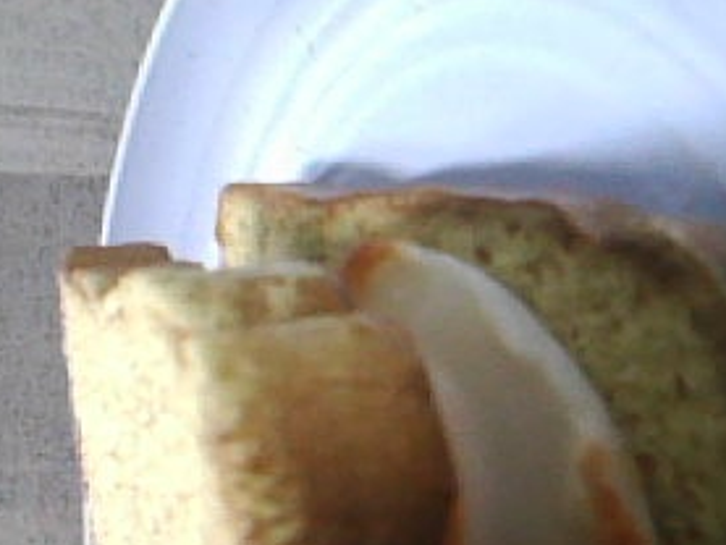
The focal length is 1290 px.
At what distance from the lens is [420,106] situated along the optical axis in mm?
205

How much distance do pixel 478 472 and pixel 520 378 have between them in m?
0.012

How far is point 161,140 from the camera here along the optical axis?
252mm

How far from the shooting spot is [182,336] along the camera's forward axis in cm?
9.9

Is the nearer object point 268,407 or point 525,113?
point 268,407

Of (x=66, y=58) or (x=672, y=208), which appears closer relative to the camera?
(x=672, y=208)

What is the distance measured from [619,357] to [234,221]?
0.338 ft

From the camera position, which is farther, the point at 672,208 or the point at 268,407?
the point at 672,208

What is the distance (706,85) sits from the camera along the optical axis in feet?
0.482

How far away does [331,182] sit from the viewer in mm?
233

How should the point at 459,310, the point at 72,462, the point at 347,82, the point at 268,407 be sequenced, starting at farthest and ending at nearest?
1. the point at 72,462
2. the point at 347,82
3. the point at 459,310
4. the point at 268,407

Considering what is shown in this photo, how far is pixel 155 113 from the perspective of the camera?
0.248m

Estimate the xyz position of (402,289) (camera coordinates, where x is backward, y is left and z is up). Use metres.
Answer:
(-0.162, -0.005, -0.002)

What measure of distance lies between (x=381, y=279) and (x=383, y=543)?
0.262ft

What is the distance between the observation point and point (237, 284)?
0.106 metres

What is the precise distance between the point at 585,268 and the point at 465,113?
0.188 ft

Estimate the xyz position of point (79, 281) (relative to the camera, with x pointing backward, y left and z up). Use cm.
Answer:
(-14.7, 3.2, -0.1)

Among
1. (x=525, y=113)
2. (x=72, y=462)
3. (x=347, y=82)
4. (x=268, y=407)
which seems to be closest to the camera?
(x=268, y=407)

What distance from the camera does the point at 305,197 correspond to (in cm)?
20.9

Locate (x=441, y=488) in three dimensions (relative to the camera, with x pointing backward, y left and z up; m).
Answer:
(-0.095, -0.006, -0.016)

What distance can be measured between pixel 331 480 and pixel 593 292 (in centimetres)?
6.0

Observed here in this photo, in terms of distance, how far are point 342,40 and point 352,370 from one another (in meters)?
0.134

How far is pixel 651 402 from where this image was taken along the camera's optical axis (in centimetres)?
13.2
